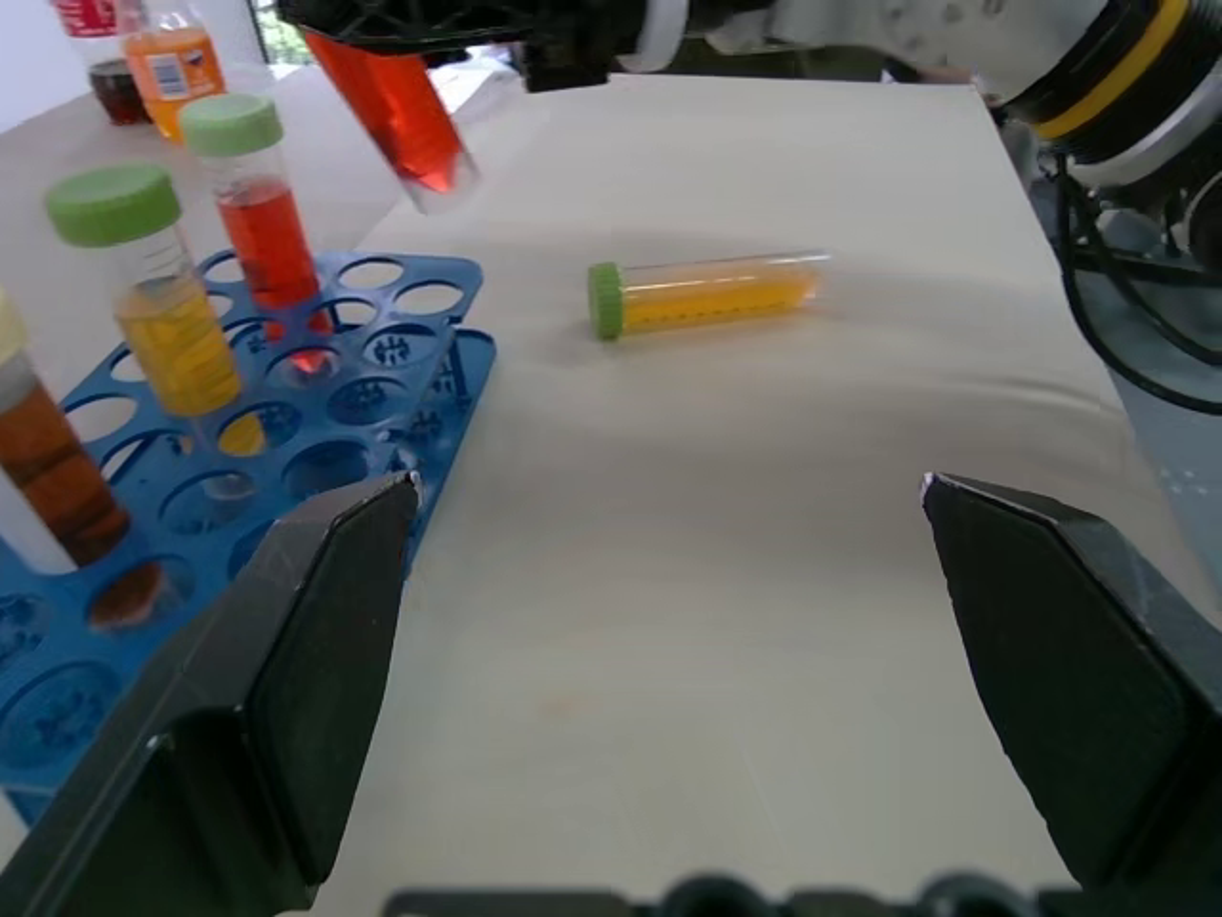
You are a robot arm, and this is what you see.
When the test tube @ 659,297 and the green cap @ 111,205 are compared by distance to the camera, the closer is the green cap.
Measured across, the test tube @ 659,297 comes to 3.0 cm.
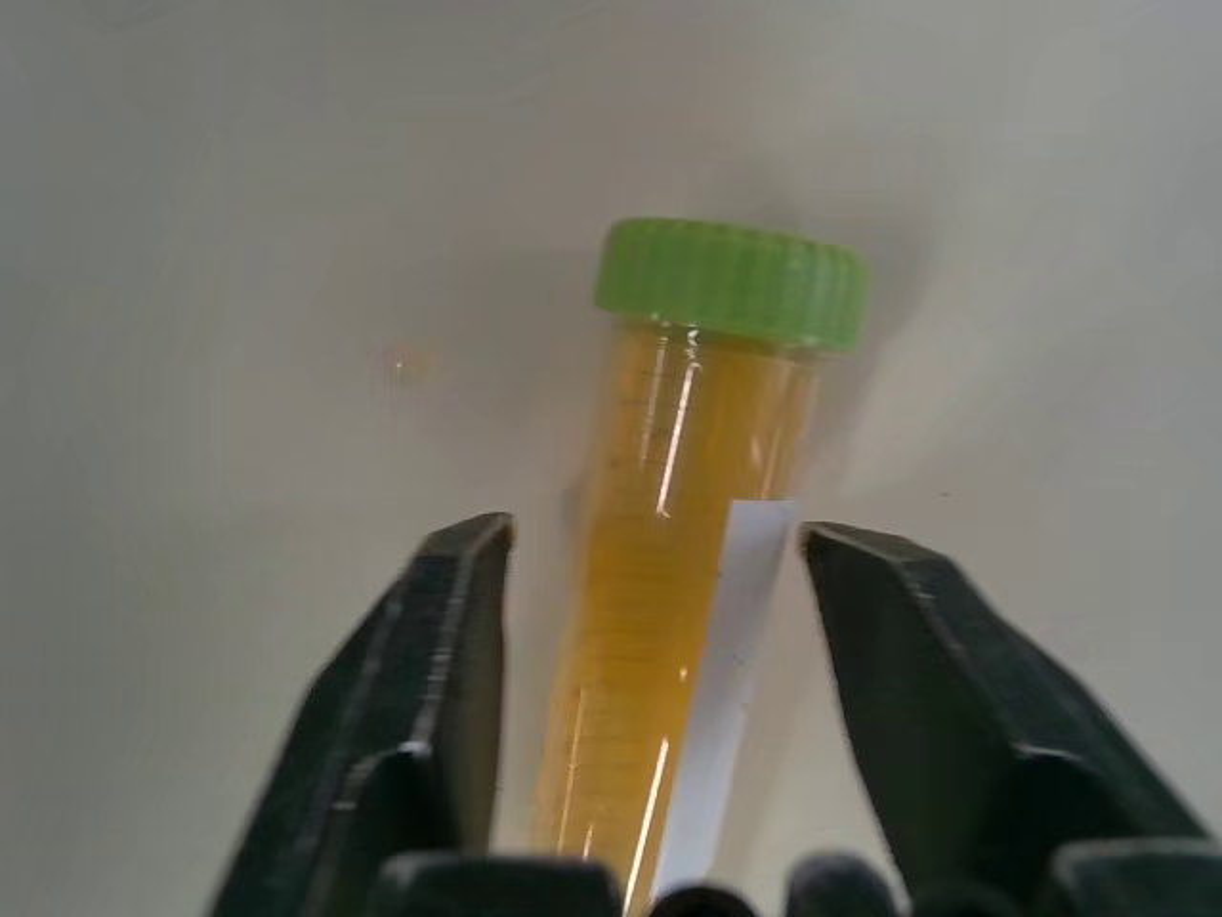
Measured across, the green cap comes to 1.2 cm.
